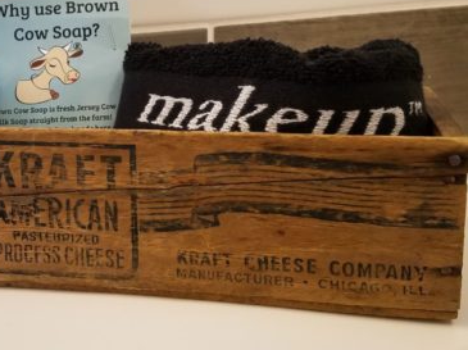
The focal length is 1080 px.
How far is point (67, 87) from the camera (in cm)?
57.9
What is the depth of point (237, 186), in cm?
51.2
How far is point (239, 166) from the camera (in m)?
0.510
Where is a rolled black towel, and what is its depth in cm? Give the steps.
Position in the image: (275, 87)
Endpoints: (123, 85), (421, 90)
Apparent span = √((421 - 123)² + (90 - 85)²) = 298 px
Actual span ≈ 14.2 cm
Distance from the camera = focal length × actual span / apparent span = 1080 × 14.2 / 298 = 51.5 cm
